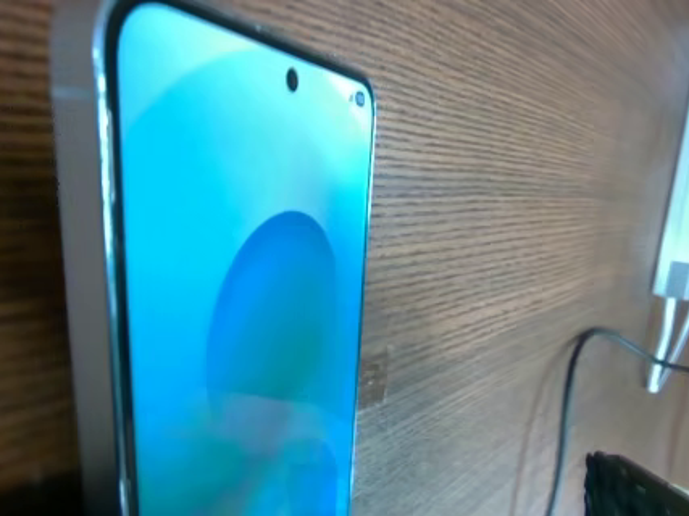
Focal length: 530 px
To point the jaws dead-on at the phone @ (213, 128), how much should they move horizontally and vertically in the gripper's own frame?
2.4 centimeters left and 6.0 centimeters up

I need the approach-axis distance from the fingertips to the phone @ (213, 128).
about 0.7 centimeters

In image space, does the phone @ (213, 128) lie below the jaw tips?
no

